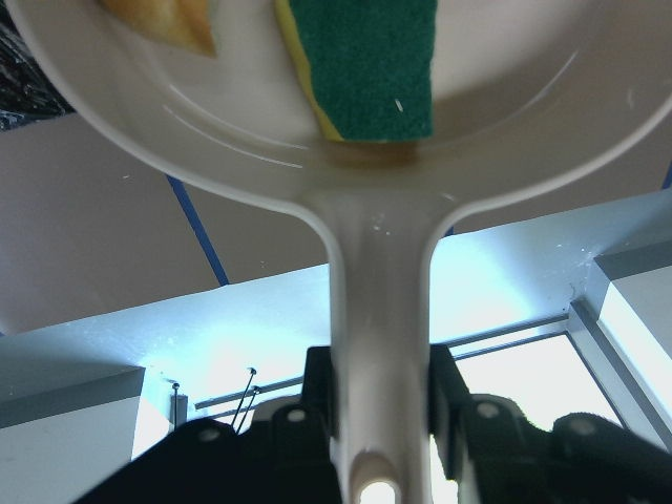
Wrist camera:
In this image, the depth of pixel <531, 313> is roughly 201.4 cm.
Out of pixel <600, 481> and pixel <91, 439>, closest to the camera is pixel <600, 481>.
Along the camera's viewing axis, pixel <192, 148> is 16.1 cm out.
